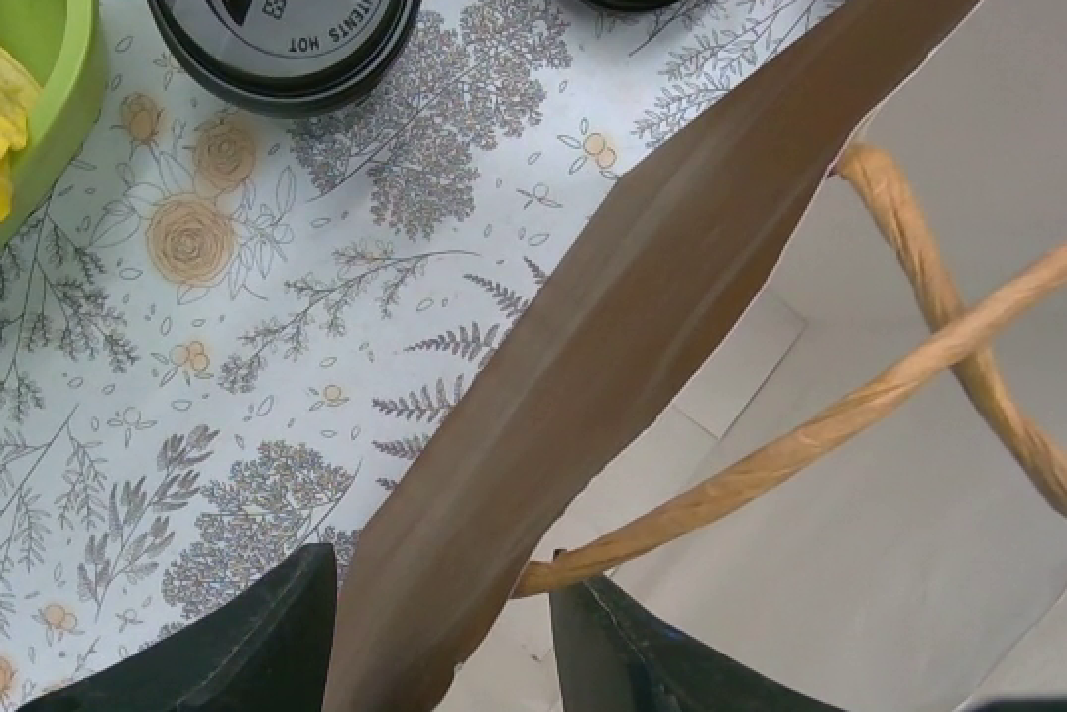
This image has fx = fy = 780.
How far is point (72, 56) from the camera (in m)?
0.262
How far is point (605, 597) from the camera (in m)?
0.115
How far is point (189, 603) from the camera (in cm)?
37.9
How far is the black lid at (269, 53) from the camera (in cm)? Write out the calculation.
Real size ≈ 7.1 cm
Edges: (175, 53), (397, 53)
Size in pixels = 397 - 175 = 222 px
Distance = focal length * real size / size in pixels = 780 * 7.1 / 222 = 24.9 cm
